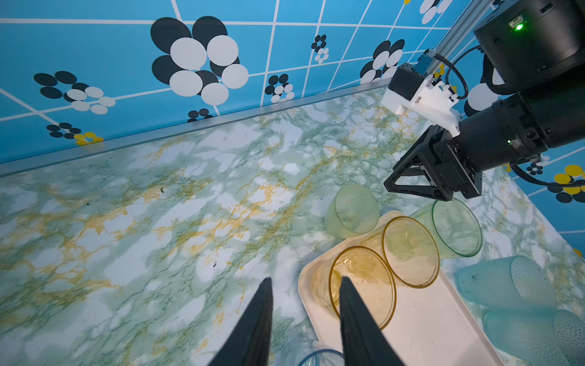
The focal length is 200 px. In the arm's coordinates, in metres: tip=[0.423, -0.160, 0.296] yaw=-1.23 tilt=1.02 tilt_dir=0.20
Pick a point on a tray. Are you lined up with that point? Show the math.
Tray: at (433, 333)
Where the gripper would land, going straight down: (262, 297)
Gap right in the image ≈ 0.306 m
Gap up in the image ≈ -0.052 m
Image right, in the arm's axes = (cos(yaw), sin(yaw)) = (cos(-1.23), sin(-1.23)) = (0.334, -0.942)
Image up, in the arm's axes = (-sin(yaw), cos(yaw)) = (0.942, 0.334)
Move = gap right · image right + gap up · image up = 0.306 · (0.334, -0.942) + (-0.052) · (0.942, 0.334) = (0.053, -0.306) m
Goal = tip + move = (0.423, -0.160) + (0.053, -0.306) = (0.476, -0.466) m
Length of the move = √(0.053² + (-0.306)²) = 0.311 m
Lined up (within 0.02 m)? 0.311 ≥ 0.02, so no
